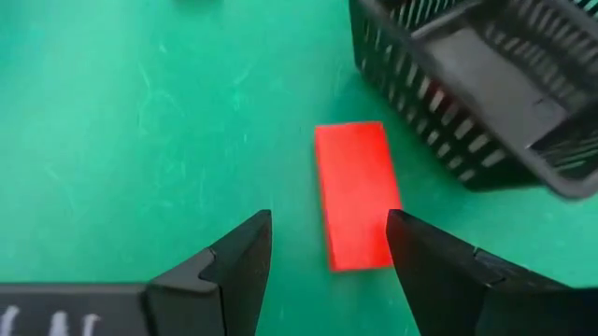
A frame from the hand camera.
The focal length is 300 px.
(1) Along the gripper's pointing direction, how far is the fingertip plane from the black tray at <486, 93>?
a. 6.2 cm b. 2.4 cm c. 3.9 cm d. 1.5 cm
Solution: a
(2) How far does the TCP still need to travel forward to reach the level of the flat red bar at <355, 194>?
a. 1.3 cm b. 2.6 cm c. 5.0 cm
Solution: a
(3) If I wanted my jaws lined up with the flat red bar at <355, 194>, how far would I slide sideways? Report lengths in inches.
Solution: right 0.4 in
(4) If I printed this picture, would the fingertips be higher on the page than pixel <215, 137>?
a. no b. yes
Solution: a
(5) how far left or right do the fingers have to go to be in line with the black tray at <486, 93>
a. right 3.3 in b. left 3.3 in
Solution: a
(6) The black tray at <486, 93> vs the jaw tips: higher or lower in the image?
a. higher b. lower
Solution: a
